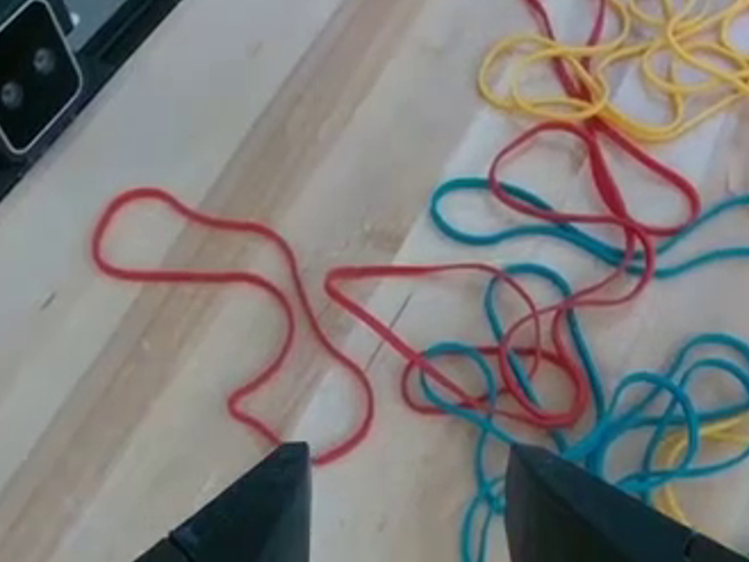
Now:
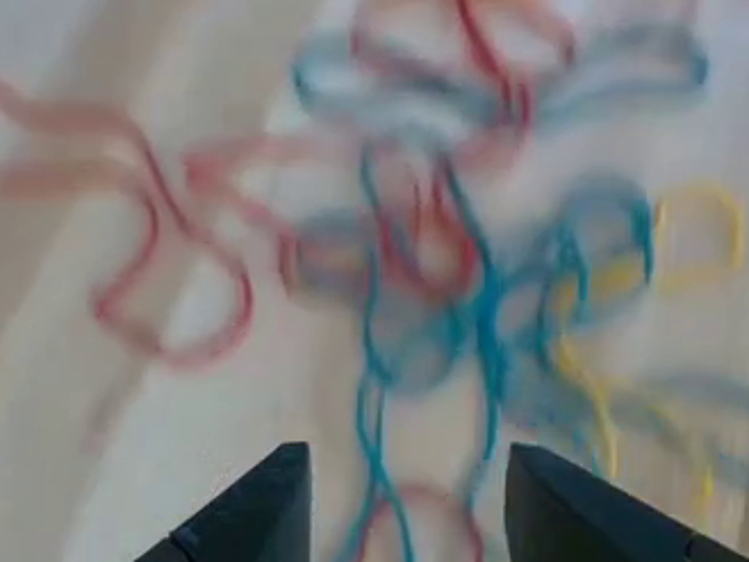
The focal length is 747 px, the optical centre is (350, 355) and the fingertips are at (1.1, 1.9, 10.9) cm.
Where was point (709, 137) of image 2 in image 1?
out of view
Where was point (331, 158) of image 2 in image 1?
[460, 286]
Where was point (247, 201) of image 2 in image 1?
[378, 319]
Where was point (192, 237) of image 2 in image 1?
[324, 347]
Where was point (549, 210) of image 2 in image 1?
[663, 360]
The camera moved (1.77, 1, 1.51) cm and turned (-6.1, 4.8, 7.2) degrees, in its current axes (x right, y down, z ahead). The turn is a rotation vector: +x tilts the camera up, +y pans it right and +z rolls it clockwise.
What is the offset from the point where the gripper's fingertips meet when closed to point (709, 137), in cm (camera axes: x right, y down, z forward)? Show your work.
Match in image 1: out of view, so can't triangulate
Depth by eye ≈ 25.9 cm
Right of the camera ≈ 12.6 cm
Down from the camera ≈ -7.6 cm
Offset = (right, down, depth) - fingertips = (12.6, -7.6, 25.9) - (1.1, 1.9, 10.9) = (11.5, -9.5, 15.0) cm
Between the fingers? no
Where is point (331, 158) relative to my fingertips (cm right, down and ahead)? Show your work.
Match in image 1: (460, 286)
Lens distortion: small
With the camera's turn undone = (460, 286) rotated by (6.1, -4.8, -7.2) degrees = (383, 196)
Disparity in x = 383 - 331 = 52 px
Pixels from centre = 383 - 350 = 33 px
Depth = (focal length × move right - pixels from centre × move ahead) / disparity = (747 × 1.77 - 33 × 1.51) / 52 = (1322.19 - 49.83) / 52 = 1272.36 / 52 = 24.5 cm
Right of the camera = (x - centre x) × depth / focal length = (331 - 350) × 24.5 / 747 = -0.6 cm
Down from the camera = (y - centre y) × depth / focal length = (158 - 355) × 24.5 / 747 = -6.5 cm
Offset = (right, down, depth) - fingertips = (-0.6, -6.5, 24.5) - (1.1, 1.9, 10.9) = (-1.7, -8.4, 13.6) cm
Between the fingers? no
